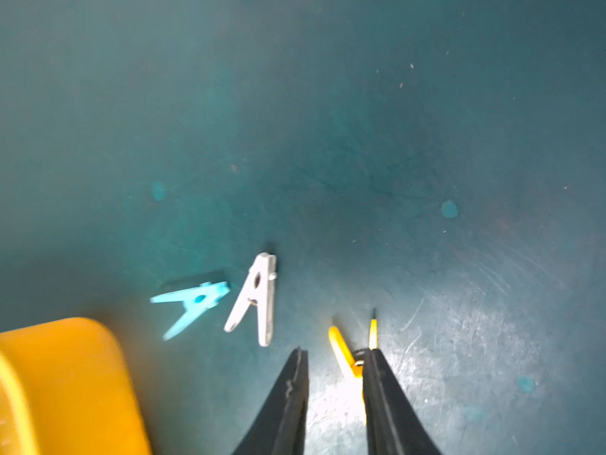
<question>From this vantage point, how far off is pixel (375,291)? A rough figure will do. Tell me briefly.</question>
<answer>In camera coordinates, pixel (375,291) has a depth of 17 cm.</answer>
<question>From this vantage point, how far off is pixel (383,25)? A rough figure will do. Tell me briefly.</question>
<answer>In camera coordinates, pixel (383,25) has a depth of 17 cm.</answer>
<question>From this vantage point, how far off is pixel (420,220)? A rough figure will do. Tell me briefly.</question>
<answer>In camera coordinates, pixel (420,220) has a depth of 16 cm.</answer>
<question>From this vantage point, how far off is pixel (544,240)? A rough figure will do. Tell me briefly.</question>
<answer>In camera coordinates, pixel (544,240) has a depth of 14 cm.</answer>
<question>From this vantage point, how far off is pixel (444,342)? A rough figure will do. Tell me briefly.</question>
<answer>In camera coordinates, pixel (444,342) has a depth of 15 cm.</answer>
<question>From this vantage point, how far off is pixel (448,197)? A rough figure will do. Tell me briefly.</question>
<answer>In camera coordinates, pixel (448,197) has a depth of 15 cm.</answer>
